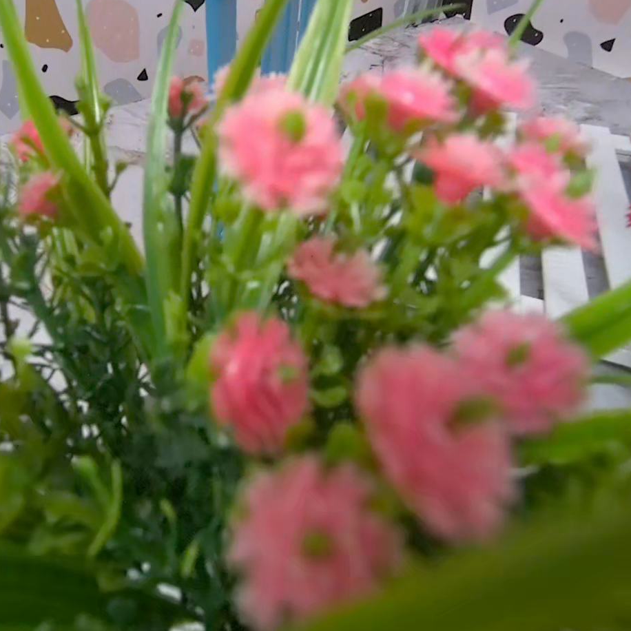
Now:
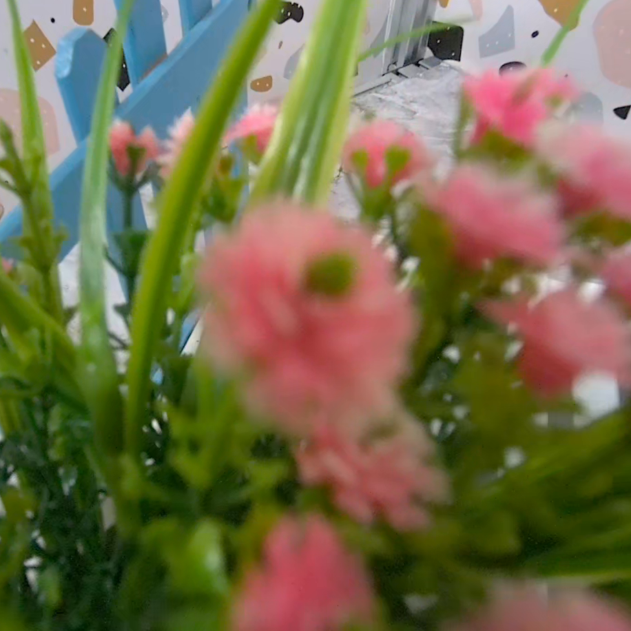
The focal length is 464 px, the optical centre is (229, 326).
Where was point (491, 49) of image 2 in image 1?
[497, 5]
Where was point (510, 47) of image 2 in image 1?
[513, 1]
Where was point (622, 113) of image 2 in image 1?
[607, 46]
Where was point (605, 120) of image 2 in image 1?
[593, 54]
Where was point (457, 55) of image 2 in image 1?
[467, 14]
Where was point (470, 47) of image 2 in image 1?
[479, 5]
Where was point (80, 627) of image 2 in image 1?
moved
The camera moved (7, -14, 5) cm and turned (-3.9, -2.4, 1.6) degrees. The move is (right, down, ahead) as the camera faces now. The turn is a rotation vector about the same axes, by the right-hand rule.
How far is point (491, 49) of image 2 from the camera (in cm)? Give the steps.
Match in image 1: (497, 5)
Lens distortion: small, but non-square pixels can throw off triangulation
Estimated depth ≈ 44.7 cm
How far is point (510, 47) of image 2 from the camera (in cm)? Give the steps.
Match in image 1: (513, 1)
Lens distortion: small, but non-square pixels can throw off triangulation
Estimated depth ≈ 43.2 cm
